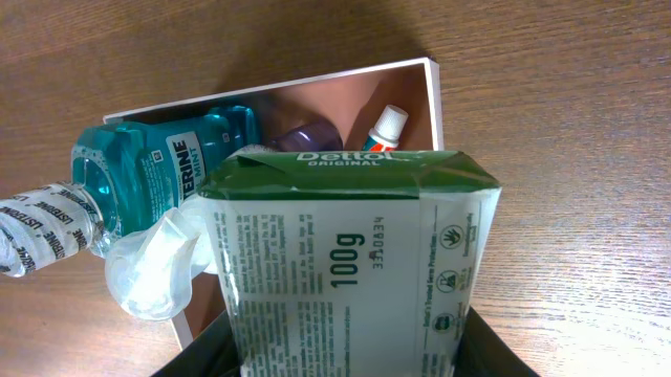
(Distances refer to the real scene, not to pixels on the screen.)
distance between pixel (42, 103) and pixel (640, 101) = 505 mm.
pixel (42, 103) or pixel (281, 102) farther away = Pixel (42, 103).
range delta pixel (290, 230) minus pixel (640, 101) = -129 mm.
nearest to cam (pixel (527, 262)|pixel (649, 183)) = Pixel (649, 183).
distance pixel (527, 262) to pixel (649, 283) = 71 mm.
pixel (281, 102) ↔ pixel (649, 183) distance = 246 mm.
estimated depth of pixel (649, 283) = 220 mm.
